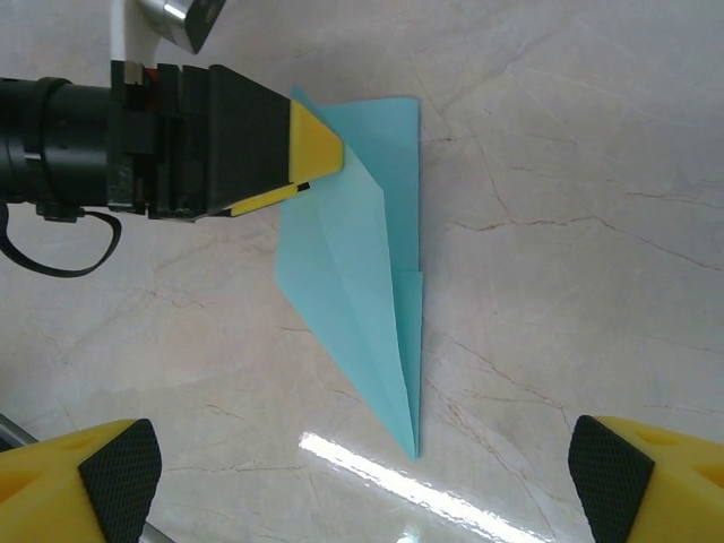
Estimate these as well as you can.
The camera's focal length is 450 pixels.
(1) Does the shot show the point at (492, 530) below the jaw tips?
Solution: yes
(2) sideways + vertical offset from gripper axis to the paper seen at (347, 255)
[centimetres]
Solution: left: 0.7, then down: 2.3
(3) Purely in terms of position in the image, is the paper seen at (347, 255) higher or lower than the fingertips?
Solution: higher
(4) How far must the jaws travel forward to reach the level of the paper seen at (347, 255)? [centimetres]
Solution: 14.8
